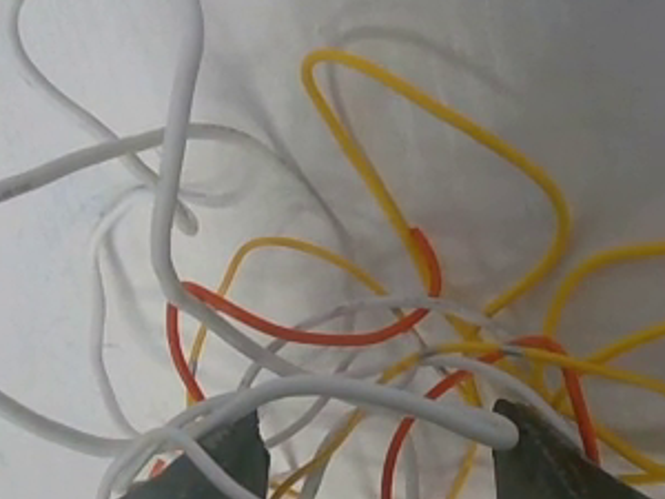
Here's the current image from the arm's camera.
Prompt: How far is point (x=278, y=180) beyond point (x=231, y=457) as seen from the camera? Answer in a sentence.
Response: Point (x=278, y=180) sits 4.6 cm further back.

Prompt: In this image, which is closer: point (x=315, y=147) or point (x=630, y=218)? Tell me briefly.
Response: Point (x=630, y=218), by the look of it.

Prompt: When you look at this picture and think about how far things are from the camera, which would you say is nearer, point (x=586, y=143) or point (x=322, y=160)? Tell me briefly.
Response: Point (x=586, y=143), I think.

Prompt: Point (x=227, y=475) is how far from the camera? Answer in a sentence.
Response: Its depth is about 11.1 cm.

